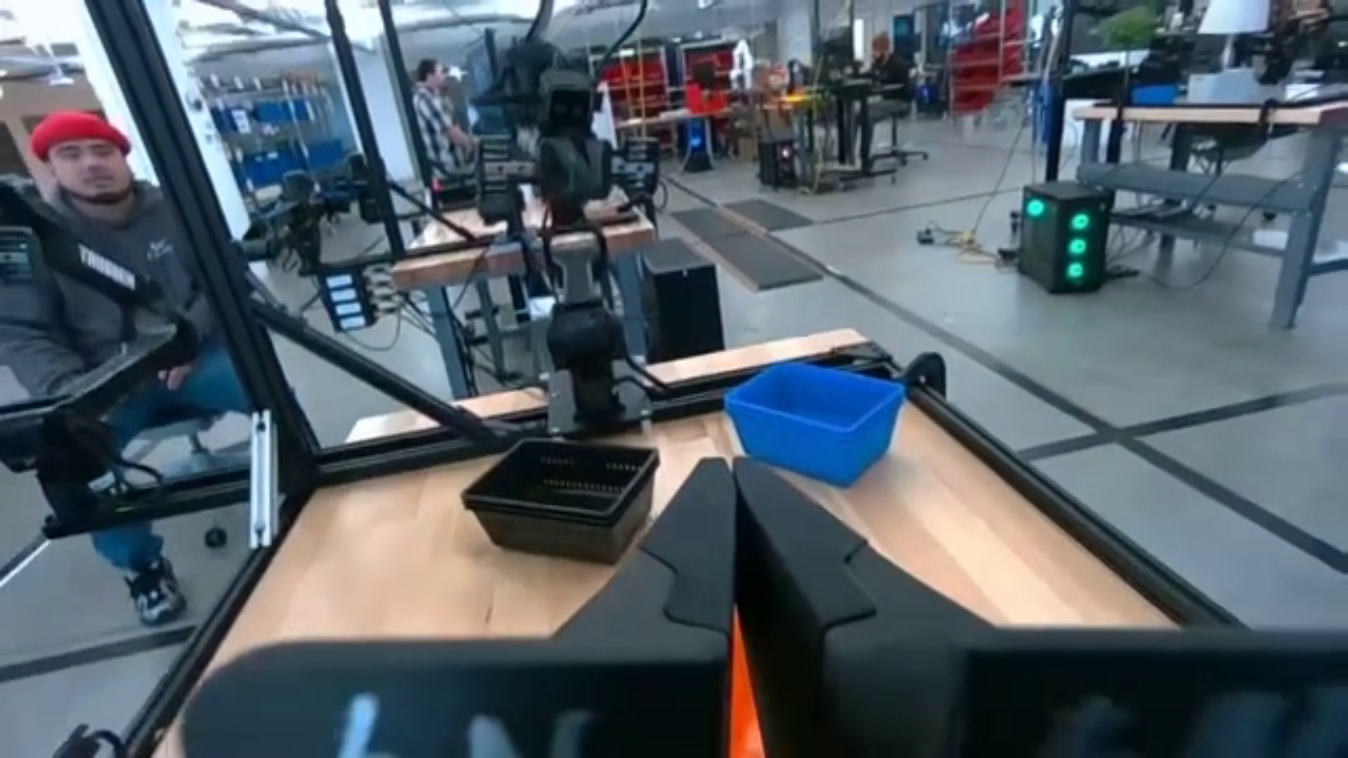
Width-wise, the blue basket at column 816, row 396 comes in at 17.2 centimetres.
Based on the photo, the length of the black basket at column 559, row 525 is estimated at 17.0 centimetres.
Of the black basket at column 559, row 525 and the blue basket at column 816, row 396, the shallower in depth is the black basket.
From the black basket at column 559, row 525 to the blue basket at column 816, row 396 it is 33.2 centimetres.
